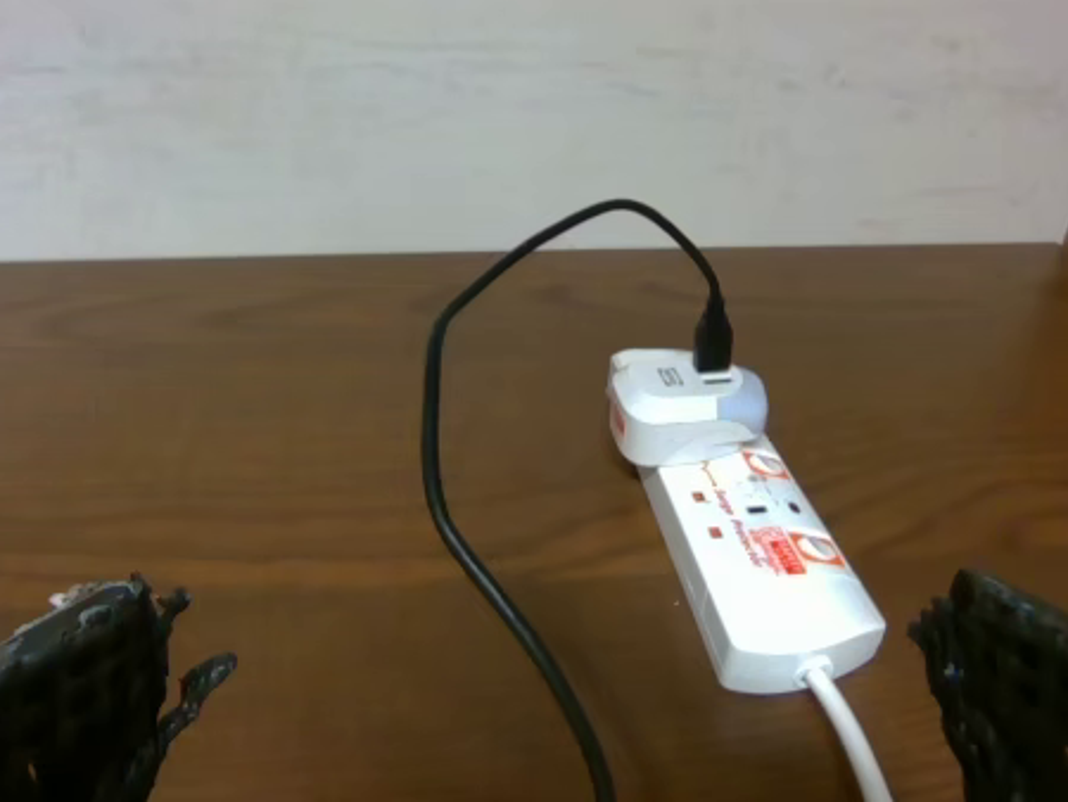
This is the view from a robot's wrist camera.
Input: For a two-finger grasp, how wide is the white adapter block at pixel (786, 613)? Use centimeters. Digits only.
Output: 6
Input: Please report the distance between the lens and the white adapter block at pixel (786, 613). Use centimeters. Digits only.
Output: 27
